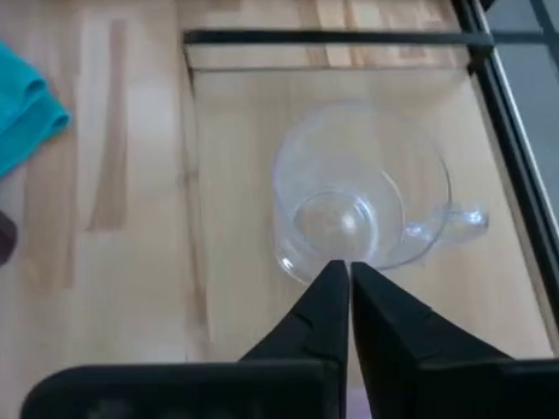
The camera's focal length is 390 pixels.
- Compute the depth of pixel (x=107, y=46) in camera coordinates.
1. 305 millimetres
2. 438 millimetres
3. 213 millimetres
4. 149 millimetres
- 2
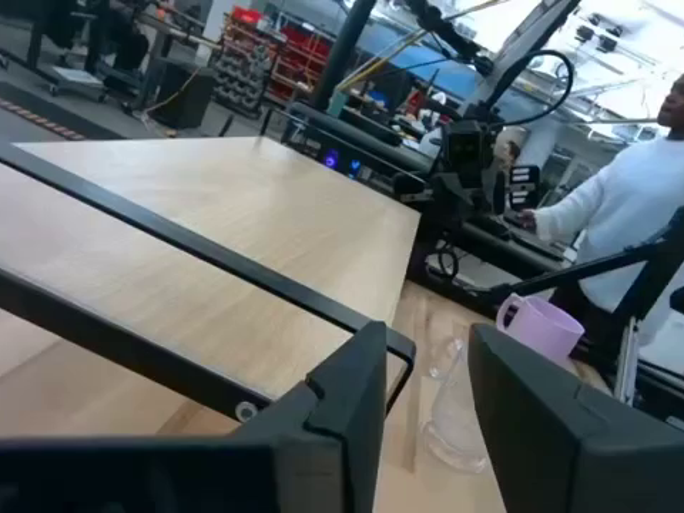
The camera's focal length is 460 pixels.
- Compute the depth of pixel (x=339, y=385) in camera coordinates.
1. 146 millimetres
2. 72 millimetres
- 2
